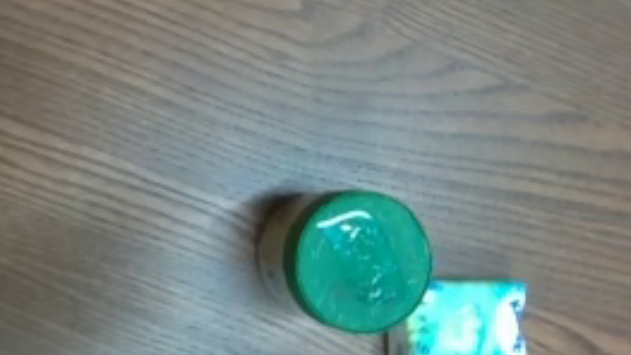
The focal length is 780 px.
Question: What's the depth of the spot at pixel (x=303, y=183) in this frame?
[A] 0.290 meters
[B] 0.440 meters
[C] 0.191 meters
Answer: [B] 0.440 meters

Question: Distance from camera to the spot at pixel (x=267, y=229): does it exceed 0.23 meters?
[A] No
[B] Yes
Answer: [B] Yes

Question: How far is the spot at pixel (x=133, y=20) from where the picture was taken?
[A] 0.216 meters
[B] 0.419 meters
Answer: [B] 0.419 meters

